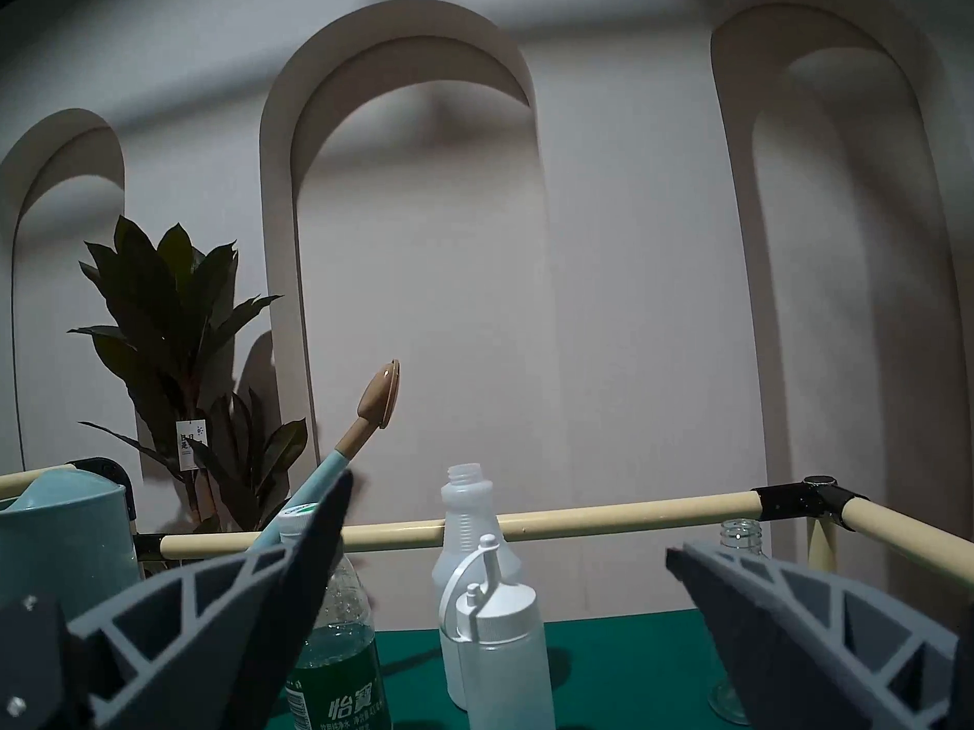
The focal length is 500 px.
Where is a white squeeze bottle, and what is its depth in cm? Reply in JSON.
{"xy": [497, 615], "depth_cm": 27.0}
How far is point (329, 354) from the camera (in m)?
1.565
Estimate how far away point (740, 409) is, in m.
1.291
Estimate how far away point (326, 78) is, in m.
1.533
